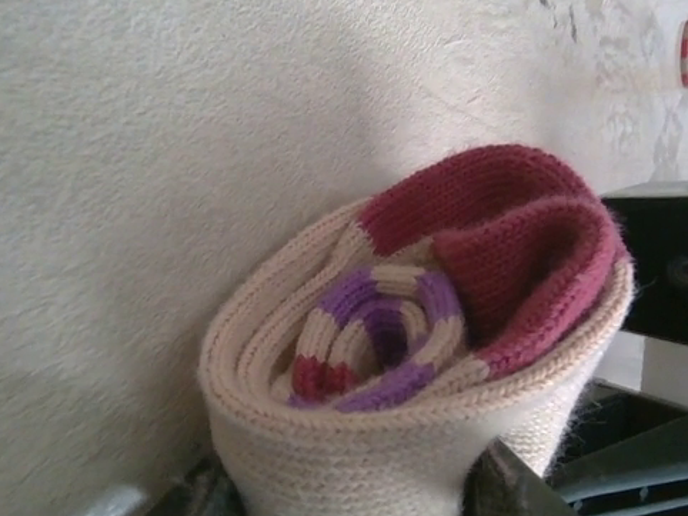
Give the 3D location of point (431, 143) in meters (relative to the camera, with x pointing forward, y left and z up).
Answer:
(0.136, -0.021, 0.028)

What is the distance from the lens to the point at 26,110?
0.07 metres

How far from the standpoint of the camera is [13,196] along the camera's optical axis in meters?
0.07

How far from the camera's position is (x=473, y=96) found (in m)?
0.15

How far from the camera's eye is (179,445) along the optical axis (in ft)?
0.29

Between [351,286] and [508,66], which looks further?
[508,66]

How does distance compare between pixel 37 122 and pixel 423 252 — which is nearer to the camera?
pixel 37 122

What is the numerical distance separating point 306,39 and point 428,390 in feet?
0.22

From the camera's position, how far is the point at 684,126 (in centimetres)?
35.6

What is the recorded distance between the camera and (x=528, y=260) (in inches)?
3.29

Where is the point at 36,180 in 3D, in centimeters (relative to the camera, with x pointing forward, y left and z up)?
(7.0, 3.9, 1.0)

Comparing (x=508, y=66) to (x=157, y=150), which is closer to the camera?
(x=157, y=150)

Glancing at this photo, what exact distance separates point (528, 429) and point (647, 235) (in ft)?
0.34

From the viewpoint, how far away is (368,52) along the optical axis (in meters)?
0.12

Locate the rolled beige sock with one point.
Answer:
(394, 360)

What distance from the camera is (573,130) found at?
208 mm

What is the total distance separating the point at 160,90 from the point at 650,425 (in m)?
0.15

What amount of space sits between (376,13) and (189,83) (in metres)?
0.05
